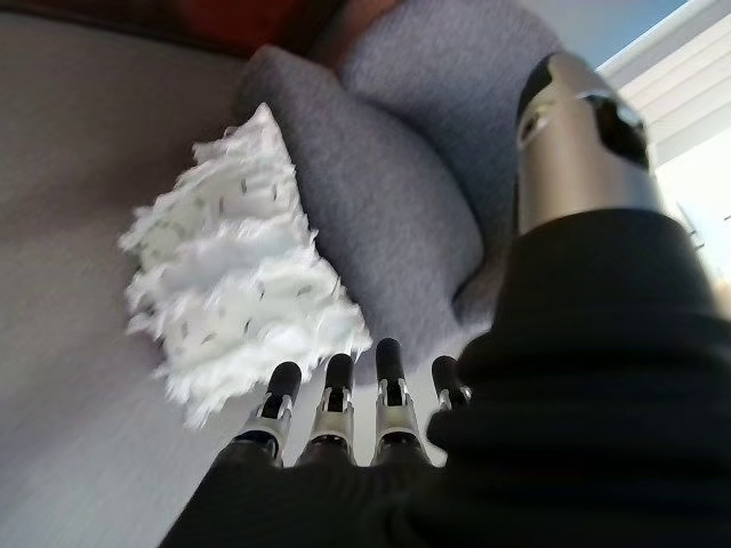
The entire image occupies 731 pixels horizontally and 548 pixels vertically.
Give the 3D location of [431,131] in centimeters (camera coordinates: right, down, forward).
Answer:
(19.5, -38.8, 92.9)

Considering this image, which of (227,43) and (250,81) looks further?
(227,43)

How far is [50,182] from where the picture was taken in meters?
0.642

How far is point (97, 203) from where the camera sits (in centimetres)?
68.0

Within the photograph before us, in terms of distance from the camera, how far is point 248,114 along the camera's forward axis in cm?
62.5

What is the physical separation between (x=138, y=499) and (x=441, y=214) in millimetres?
766

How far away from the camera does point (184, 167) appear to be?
843mm

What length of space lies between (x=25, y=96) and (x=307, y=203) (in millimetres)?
620

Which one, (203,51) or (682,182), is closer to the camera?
(203,51)

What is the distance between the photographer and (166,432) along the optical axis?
599mm

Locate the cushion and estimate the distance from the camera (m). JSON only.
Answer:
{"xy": [229, 292], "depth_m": 0.492}

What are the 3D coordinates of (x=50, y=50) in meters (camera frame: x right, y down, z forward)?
(-0.664, -0.488, 0.738)

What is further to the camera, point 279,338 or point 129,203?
point 129,203

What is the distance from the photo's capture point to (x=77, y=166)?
26.90 inches

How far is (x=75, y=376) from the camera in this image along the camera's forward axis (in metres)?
0.551

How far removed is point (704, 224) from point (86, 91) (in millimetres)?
2252

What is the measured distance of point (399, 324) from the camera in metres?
0.547

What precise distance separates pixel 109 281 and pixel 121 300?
0.043 metres
